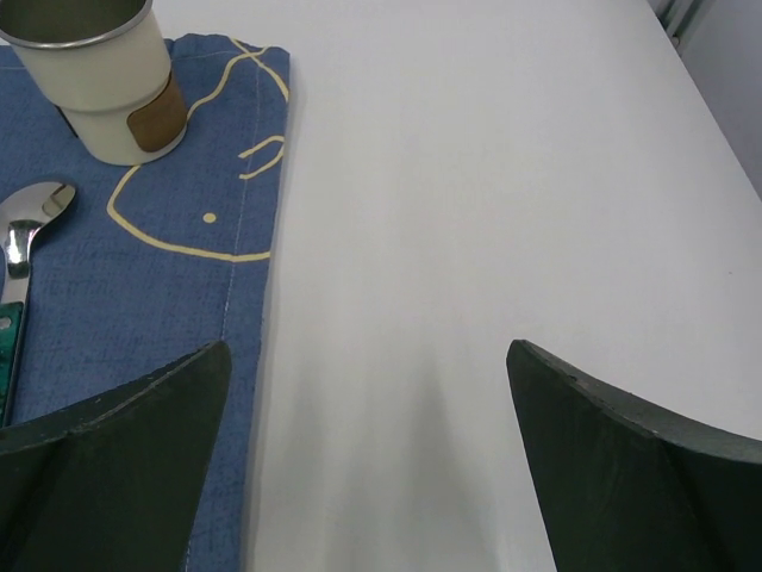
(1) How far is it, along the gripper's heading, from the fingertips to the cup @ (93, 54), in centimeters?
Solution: 15.3 centimeters.
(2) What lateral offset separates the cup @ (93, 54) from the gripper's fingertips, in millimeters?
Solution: About 136 millimeters to the left, I think.
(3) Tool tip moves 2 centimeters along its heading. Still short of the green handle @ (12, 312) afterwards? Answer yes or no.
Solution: Yes
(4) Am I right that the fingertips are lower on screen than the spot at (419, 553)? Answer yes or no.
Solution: No.
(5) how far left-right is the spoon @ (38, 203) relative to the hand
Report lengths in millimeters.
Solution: Probably 187 millimeters to the left.
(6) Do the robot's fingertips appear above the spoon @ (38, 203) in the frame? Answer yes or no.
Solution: No.
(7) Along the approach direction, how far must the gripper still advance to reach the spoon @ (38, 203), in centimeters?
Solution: 12.2 centimeters or so.
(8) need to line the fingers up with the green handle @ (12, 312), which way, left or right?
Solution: Hmm, left.
